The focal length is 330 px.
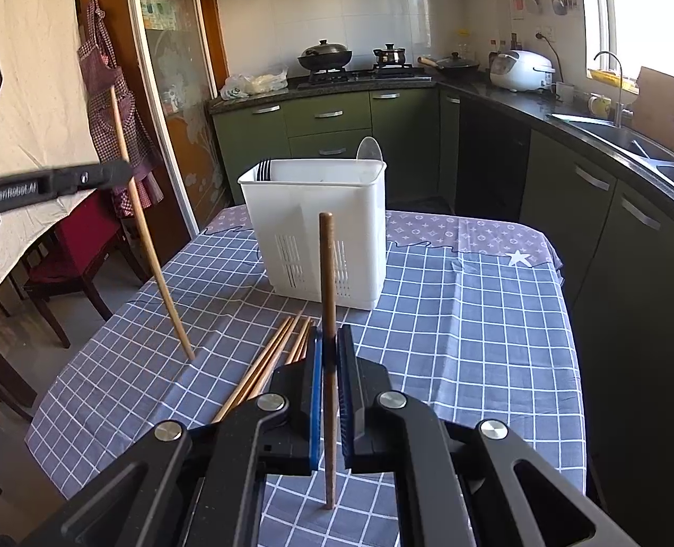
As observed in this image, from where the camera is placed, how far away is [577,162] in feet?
2.137

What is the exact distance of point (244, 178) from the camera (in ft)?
1.060

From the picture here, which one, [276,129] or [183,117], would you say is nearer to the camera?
[183,117]

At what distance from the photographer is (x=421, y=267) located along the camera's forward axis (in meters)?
0.422

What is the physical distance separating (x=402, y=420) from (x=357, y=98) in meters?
1.785

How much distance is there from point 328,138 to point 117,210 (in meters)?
1.178

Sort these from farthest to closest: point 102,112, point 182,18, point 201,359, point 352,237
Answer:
point 182,18, point 102,112, point 201,359, point 352,237

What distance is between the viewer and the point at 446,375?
0.291m

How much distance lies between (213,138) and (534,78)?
1742mm

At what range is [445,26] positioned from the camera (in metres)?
1.698

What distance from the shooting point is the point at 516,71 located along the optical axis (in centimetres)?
112.8

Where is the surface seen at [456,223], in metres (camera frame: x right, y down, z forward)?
(0.192, -0.078, 0.495)

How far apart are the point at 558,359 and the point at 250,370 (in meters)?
0.323

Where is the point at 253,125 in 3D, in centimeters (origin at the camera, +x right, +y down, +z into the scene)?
(-45.4, -81.1, 162.7)

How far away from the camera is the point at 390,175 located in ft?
6.159

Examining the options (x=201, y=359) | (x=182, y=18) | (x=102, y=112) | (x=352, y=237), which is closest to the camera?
(x=352, y=237)

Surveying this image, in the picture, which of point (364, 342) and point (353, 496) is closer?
point (353, 496)

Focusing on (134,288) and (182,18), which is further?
(134,288)

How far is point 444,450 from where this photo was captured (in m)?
0.060

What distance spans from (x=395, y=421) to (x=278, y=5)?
7.763 ft

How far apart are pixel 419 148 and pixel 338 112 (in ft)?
1.702

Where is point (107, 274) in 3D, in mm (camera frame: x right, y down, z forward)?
(-1508, 20, 1775)

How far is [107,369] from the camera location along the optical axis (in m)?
0.324
